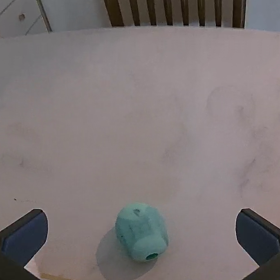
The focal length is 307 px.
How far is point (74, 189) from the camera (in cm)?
23.0
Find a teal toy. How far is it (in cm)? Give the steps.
Position in the image: (142, 238)
Edge pixels: (132, 203), (150, 260)
Size in the image = √((150 - 132)² + (260 - 203)²) = 60 px
Real size ≈ 3.8 cm
Distance from the camera = focal length · real size / size in the image = 307 · 3.8 / 60 = 19.4 cm
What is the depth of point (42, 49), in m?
0.374
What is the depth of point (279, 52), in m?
0.297
